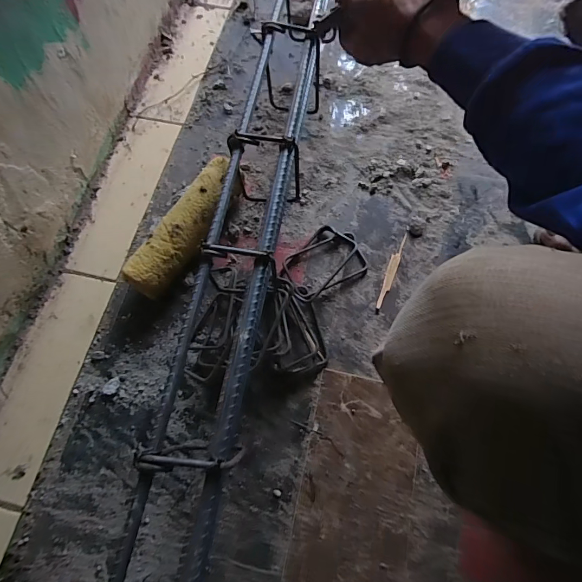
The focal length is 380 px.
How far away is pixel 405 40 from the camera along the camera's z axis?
34.5 centimetres

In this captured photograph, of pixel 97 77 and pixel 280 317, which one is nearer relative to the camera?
pixel 280 317

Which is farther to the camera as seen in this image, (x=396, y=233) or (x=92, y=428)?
(x=396, y=233)

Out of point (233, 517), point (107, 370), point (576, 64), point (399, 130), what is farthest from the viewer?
point (399, 130)

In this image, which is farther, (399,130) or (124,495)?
(399,130)

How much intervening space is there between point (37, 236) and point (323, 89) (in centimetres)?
52.9

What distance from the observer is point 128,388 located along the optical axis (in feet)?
1.68

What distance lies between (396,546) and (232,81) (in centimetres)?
77.9

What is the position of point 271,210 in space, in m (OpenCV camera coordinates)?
(-0.017, -0.072, 0.342)

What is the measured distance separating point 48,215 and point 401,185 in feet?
1.74

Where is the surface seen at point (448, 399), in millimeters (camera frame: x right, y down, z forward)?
(73, 50, 176)

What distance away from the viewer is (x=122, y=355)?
1.741 feet

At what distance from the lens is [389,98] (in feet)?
2.23

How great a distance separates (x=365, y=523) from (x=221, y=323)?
30.9 centimetres

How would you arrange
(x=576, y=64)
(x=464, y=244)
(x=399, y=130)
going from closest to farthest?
(x=576, y=64) → (x=464, y=244) → (x=399, y=130)

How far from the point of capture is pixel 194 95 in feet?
2.29

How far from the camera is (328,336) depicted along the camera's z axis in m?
0.53

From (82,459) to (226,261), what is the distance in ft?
1.06

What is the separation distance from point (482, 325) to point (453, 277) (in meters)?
0.03

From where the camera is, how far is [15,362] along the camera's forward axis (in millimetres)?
530

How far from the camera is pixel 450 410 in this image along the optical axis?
176 millimetres

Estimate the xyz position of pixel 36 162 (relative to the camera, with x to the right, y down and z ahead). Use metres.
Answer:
(-0.339, -0.170, 0.505)

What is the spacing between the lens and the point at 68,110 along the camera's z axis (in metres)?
0.54
